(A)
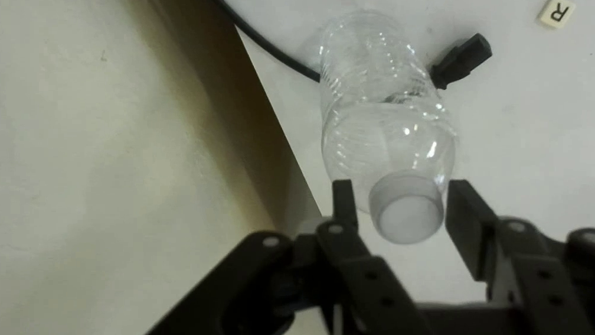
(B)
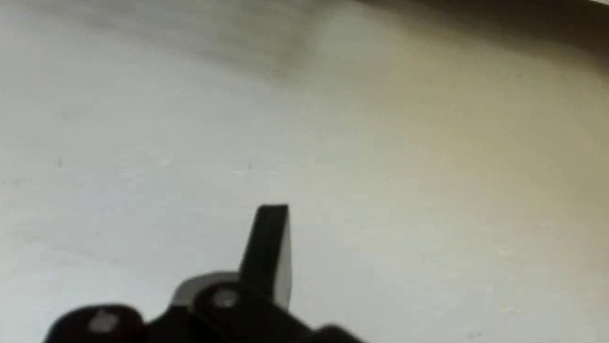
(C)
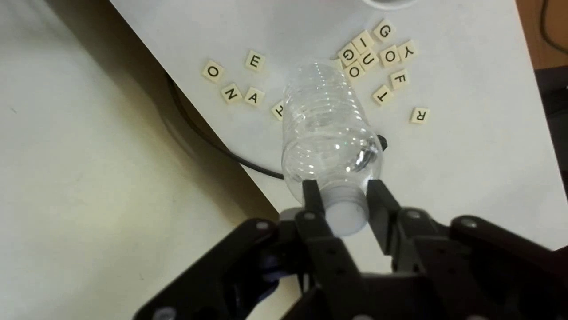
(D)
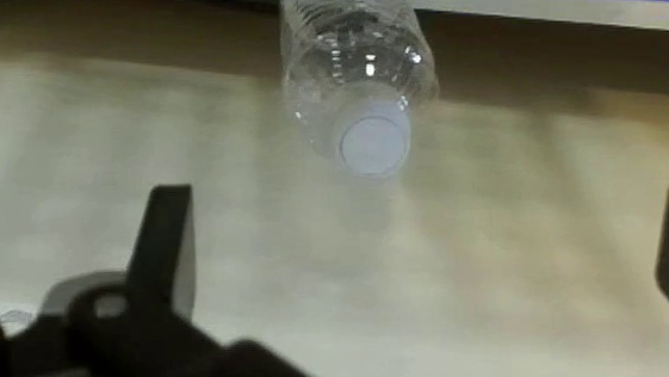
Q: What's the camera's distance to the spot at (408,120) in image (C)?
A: ~404 millimetres.
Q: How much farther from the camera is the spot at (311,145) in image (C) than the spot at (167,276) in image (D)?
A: 66 millimetres.
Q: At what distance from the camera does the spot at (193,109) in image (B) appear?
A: ~473 millimetres.
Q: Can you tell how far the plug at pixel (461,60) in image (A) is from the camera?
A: ~305 millimetres.
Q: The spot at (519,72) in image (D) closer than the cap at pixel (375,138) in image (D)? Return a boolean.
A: False
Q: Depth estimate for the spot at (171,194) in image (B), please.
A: ~403 millimetres.
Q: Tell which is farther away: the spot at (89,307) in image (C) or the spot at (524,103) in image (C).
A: The spot at (524,103) in image (C).
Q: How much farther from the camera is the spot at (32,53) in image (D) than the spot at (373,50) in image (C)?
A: 137 millimetres.
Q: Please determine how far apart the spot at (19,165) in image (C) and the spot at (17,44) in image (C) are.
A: ~125 millimetres.
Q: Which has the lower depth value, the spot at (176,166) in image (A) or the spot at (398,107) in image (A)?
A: The spot at (398,107) in image (A).
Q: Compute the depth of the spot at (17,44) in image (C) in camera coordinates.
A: ~290 millimetres.
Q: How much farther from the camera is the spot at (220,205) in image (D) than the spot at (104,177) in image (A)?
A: 140 millimetres.
